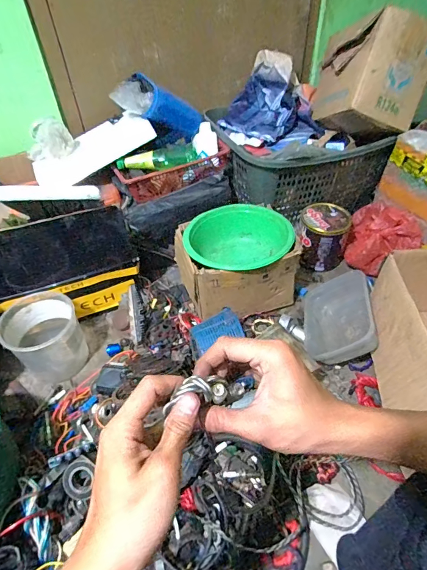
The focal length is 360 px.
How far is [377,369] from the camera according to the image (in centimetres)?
81.3

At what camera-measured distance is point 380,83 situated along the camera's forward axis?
3.129 ft

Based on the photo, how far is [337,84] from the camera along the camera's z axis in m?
1.04

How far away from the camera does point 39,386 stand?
903 millimetres

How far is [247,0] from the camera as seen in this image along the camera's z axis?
1.08 meters

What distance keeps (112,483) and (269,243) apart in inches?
33.80

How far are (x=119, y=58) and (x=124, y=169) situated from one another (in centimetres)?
31.7

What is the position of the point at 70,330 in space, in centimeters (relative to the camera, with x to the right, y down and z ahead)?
(-33.7, 10.7, 85.1)

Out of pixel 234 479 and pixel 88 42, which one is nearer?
pixel 234 479

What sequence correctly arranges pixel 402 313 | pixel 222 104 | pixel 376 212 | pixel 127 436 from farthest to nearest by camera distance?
pixel 222 104 > pixel 376 212 > pixel 402 313 > pixel 127 436

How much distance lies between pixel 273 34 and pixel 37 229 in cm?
98.0

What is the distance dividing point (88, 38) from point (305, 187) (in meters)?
0.71

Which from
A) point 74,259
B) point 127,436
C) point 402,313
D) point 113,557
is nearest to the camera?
point 113,557

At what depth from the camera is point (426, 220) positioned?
42.81 inches

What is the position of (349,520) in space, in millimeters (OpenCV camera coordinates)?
(244, 421, 645)

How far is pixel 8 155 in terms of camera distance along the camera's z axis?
39.57 inches

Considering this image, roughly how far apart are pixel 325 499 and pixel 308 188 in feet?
2.65

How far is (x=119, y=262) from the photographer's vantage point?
37.33 inches

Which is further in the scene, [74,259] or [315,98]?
[315,98]

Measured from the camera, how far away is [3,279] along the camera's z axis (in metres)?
0.84

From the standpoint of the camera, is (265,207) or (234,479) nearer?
(234,479)

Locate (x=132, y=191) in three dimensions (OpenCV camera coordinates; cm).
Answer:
(-23.0, -26.6, 102.5)

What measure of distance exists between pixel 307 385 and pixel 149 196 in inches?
34.31
